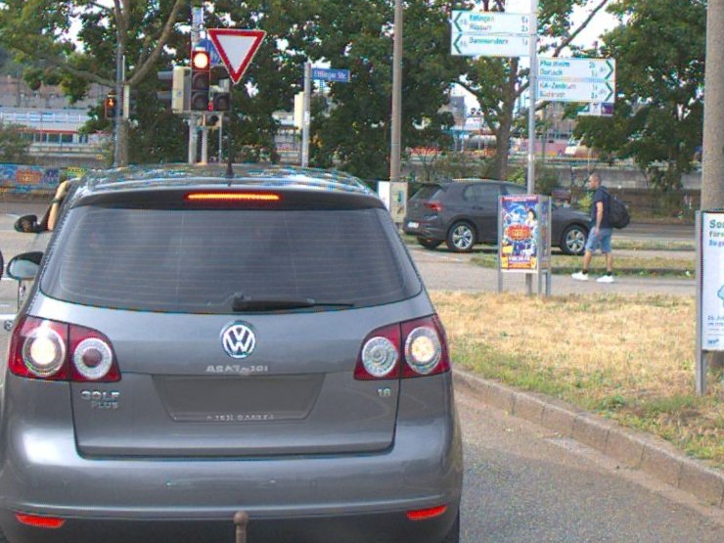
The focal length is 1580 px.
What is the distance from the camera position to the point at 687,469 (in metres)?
8.13

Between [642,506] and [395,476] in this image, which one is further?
[642,506]

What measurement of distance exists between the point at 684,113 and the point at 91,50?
19.8 meters

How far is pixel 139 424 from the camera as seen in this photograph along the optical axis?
17.5ft

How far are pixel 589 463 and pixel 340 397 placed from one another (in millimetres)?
3602

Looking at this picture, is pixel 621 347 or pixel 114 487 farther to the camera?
pixel 621 347

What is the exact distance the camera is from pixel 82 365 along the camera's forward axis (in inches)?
211

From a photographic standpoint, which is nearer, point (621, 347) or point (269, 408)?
point (269, 408)

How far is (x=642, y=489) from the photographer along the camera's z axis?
810cm

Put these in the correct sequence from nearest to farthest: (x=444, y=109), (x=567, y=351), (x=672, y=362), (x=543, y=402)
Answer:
(x=543, y=402), (x=672, y=362), (x=567, y=351), (x=444, y=109)

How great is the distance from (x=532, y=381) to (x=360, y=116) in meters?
37.1

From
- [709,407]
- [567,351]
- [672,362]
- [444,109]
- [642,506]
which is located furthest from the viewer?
[444,109]

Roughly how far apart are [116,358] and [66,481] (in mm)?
424

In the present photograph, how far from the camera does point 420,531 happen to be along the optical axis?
5.45 m

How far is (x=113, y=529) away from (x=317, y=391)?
82 centimetres

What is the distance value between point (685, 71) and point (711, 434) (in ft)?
143

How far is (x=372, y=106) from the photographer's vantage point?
153ft

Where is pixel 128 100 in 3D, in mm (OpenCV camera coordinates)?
(-6324, -4418, 42704)

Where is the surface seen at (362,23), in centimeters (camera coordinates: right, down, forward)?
(2, -714, 4763)

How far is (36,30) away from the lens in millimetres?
42362

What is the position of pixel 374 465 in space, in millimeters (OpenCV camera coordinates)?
(42, 627, 5420)

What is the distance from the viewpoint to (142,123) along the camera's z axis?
46.3m

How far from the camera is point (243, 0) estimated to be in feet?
141
